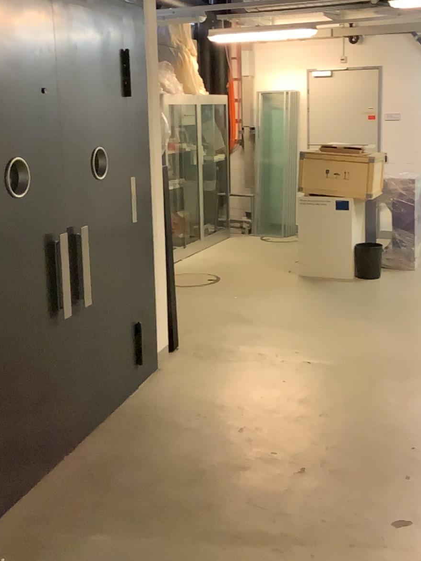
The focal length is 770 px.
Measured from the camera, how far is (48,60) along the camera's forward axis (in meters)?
3.86

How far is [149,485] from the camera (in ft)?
12.9

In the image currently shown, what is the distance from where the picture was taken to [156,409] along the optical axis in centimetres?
486

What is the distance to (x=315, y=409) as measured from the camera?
4.73 meters

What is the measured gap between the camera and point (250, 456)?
417 cm

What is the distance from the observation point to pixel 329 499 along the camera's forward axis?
12.1 feet

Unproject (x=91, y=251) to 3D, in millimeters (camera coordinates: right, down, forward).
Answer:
(-697, -177, 4587)

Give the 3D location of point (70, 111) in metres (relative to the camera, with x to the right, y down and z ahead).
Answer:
(-0.76, -0.92, 4.15)

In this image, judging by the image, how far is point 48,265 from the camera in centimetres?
400

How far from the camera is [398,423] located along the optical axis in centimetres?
445

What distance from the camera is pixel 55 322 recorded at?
4.12 metres
